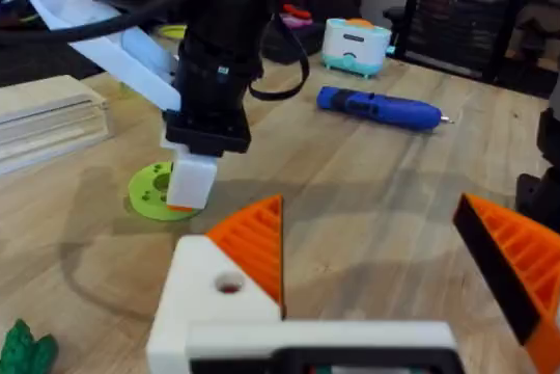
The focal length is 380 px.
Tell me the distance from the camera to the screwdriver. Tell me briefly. About 606 mm.
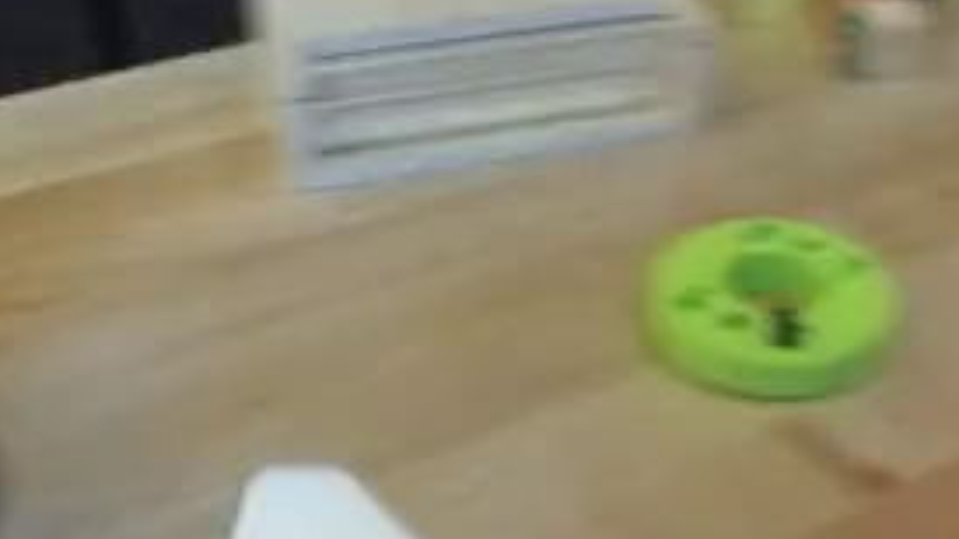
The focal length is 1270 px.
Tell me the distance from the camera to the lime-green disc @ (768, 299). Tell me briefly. About 477 mm.
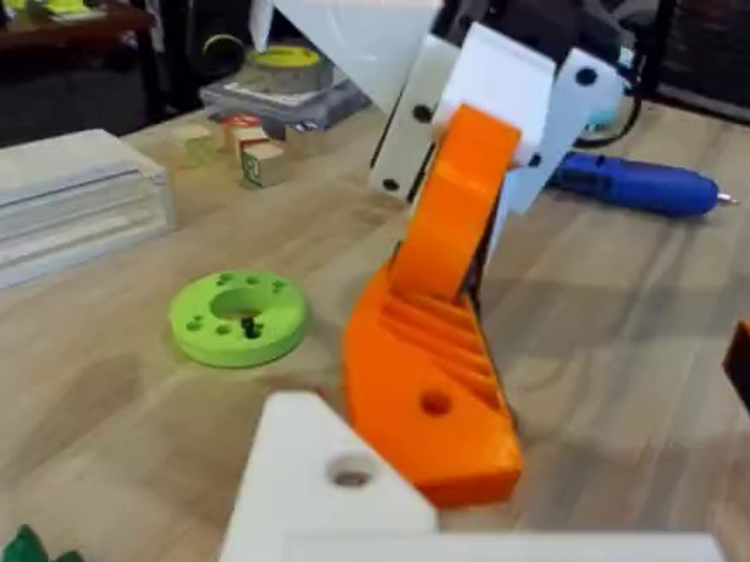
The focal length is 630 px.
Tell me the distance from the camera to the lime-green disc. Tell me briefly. About 440 mm.
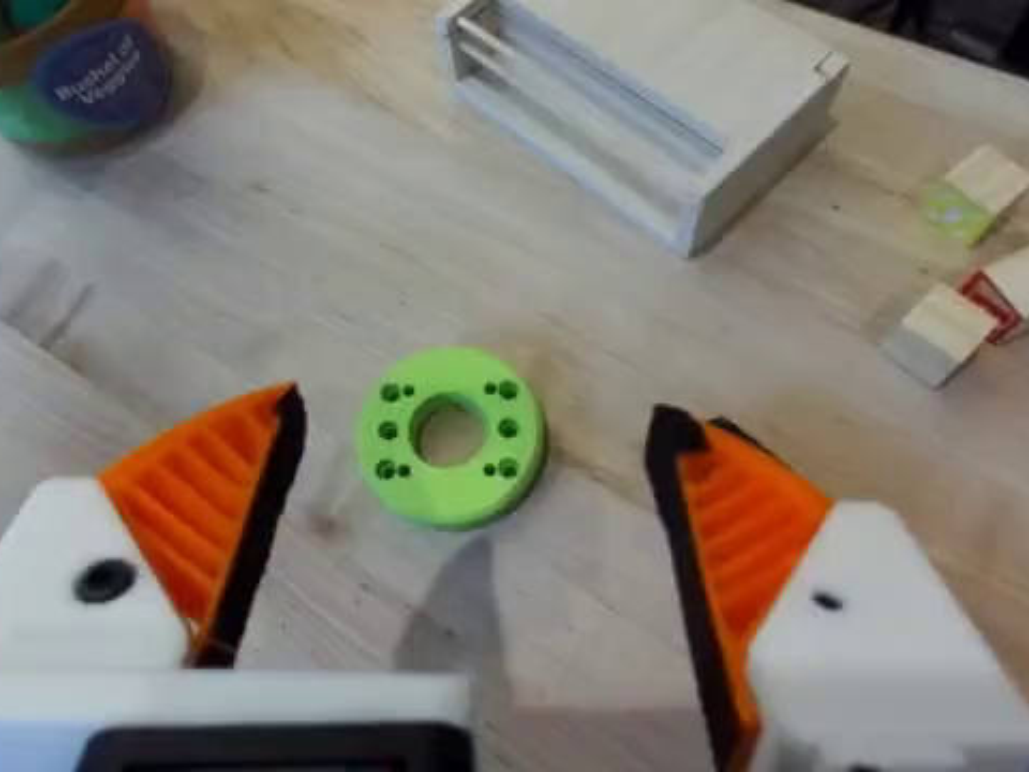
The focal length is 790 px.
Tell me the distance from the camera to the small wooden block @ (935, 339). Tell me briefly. About 342 mm.
